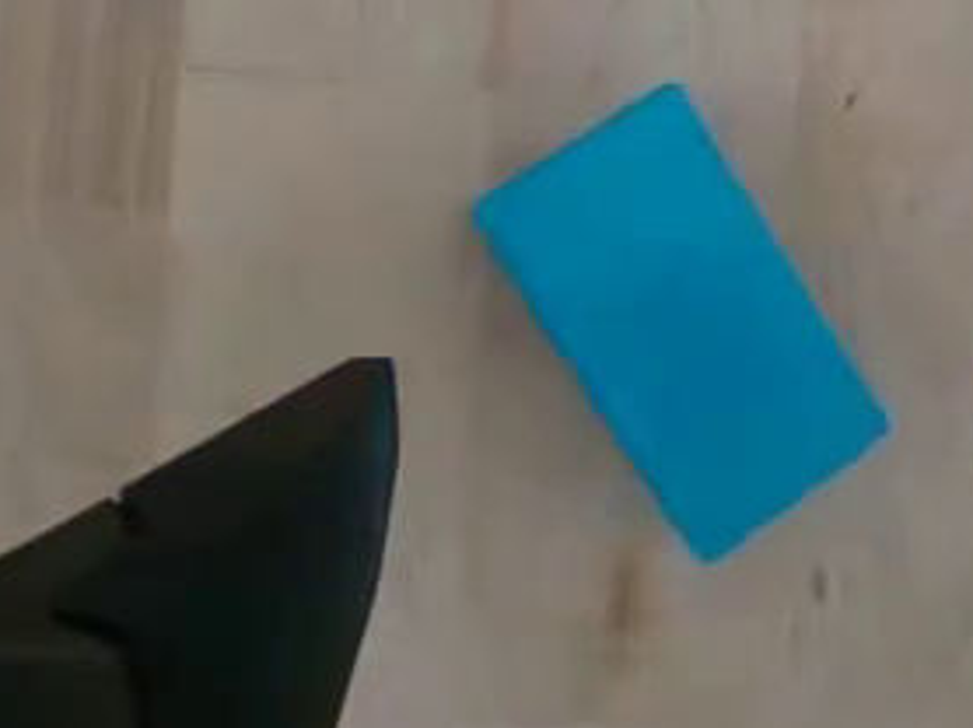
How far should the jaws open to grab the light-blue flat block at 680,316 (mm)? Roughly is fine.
35 mm
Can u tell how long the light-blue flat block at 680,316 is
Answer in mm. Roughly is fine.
62 mm
